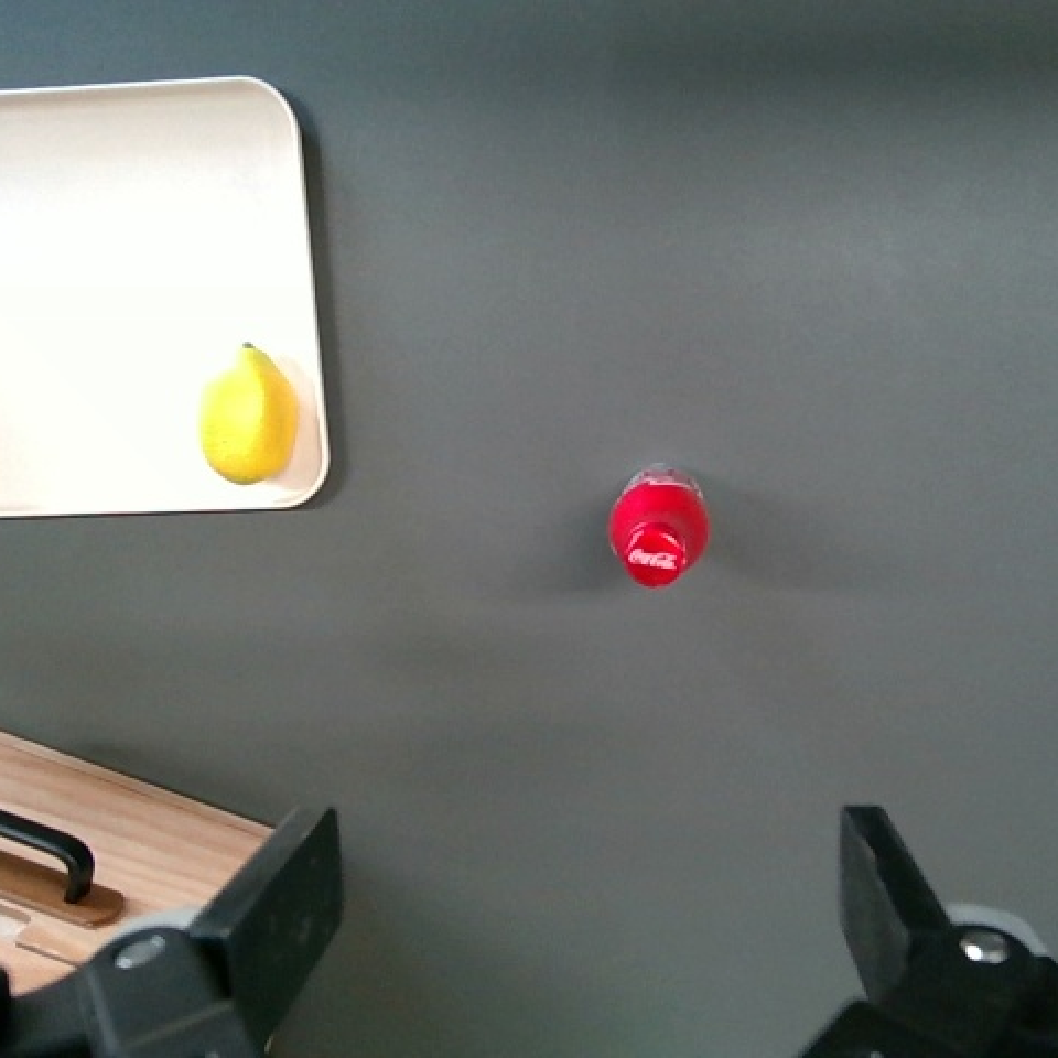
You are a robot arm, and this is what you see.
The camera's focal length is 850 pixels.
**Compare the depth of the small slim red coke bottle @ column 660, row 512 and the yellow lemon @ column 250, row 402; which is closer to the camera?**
That would be the small slim red coke bottle.

